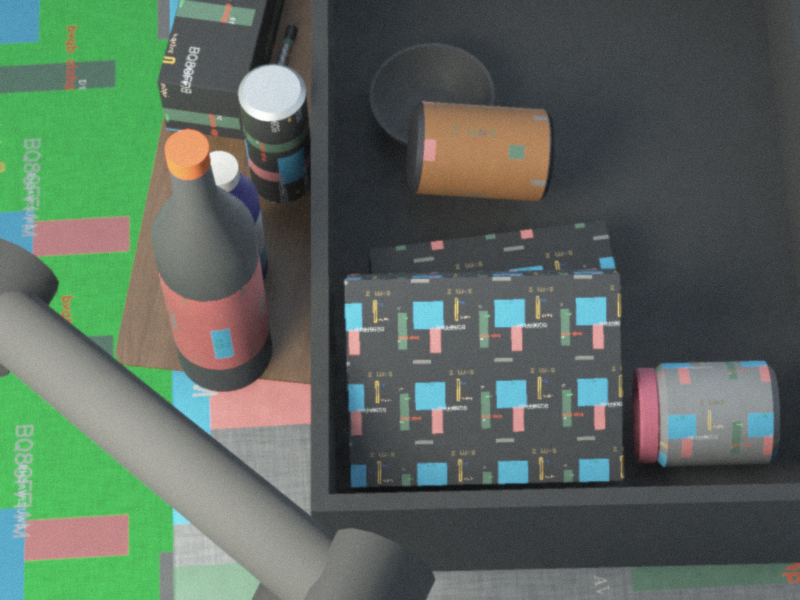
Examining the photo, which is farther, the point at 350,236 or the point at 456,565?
the point at 350,236

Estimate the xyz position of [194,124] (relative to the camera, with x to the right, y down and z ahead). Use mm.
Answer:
(-173, -148, 1908)

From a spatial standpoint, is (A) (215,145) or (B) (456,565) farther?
(A) (215,145)

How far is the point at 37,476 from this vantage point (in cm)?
255.1

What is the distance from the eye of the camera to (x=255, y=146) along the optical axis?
5.950 feet

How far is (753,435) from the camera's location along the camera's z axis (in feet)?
5.583

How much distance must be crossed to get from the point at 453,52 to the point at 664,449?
16.17 inches

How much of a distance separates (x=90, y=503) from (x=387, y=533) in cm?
93.8

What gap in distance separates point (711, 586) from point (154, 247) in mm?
491

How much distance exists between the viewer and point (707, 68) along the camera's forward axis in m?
1.939

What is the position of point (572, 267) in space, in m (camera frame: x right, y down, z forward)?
(0.137, -0.026, 1.805)

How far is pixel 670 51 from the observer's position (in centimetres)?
194.8

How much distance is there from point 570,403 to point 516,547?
115mm

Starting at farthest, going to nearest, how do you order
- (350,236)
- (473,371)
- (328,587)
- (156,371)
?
(156,371) → (350,236) → (473,371) → (328,587)

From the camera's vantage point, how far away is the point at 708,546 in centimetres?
169.2

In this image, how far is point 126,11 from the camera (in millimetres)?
2856

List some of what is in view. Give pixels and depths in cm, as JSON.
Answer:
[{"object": "can", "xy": [480, 151], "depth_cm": 179.5}, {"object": "jar", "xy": [706, 414], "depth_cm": 169.9}]

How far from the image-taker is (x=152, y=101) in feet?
9.153
